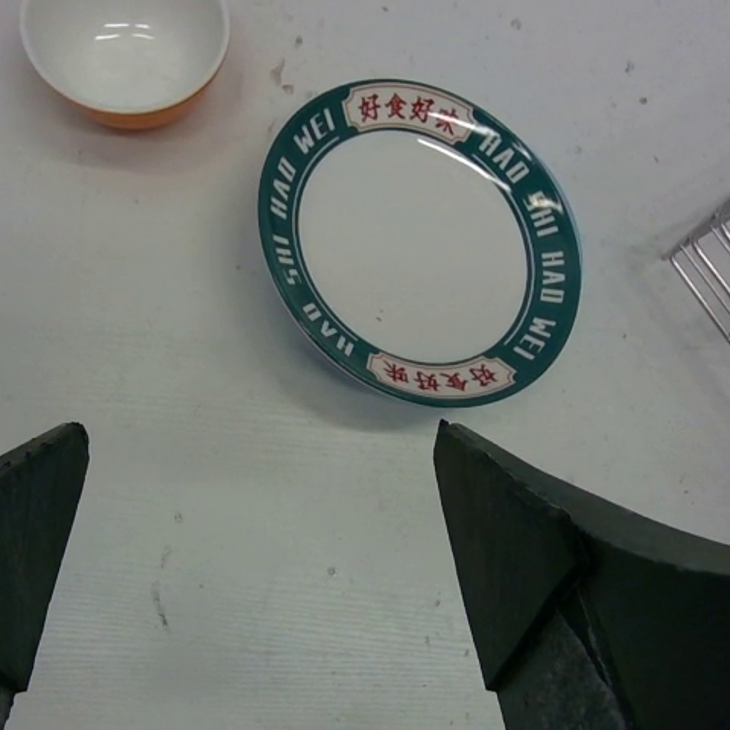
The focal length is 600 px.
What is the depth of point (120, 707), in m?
0.313
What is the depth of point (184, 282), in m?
0.362
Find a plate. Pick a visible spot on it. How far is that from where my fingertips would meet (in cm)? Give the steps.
Where the fingertips would meet: at (255, 467), depth ≈ 14.8 cm
Plate: at (418, 244), depth ≈ 36.6 cm
Ahead = object depth − fingertip depth = 36.6 − 14.8 = 21.8 cm
Right of the fingertips ≈ 8.9 cm
Down from the fingertips ≈ -10.2 cm
Straight-line distance = √(ahead² + right² + down²) = √(21.8² + 8.9² + (-10.2)²) = 25.7 cm
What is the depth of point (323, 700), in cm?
32.5
